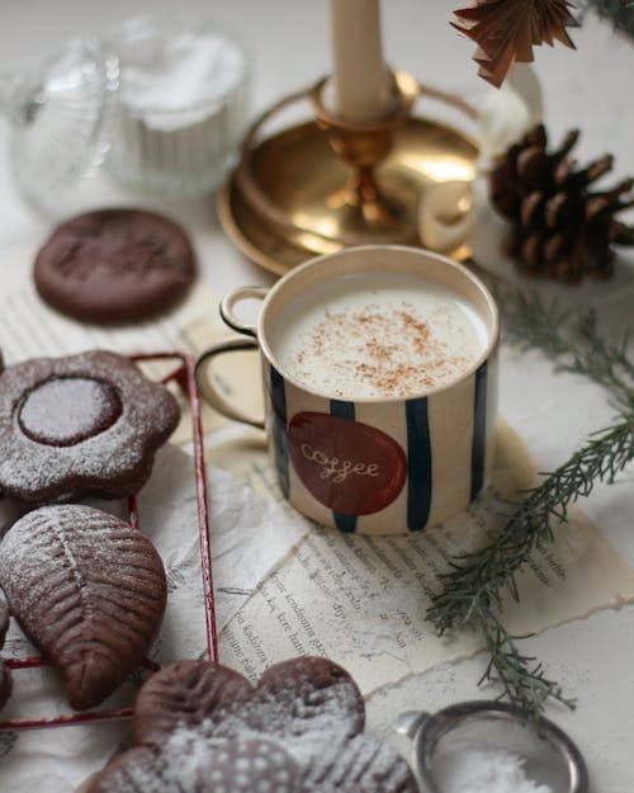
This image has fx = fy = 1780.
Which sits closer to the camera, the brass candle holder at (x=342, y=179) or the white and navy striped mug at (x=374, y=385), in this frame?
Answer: The white and navy striped mug
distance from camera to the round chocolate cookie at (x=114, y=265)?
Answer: 76.2 centimeters
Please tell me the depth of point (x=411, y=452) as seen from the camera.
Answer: 62.4 centimeters
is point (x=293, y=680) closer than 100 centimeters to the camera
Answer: Yes
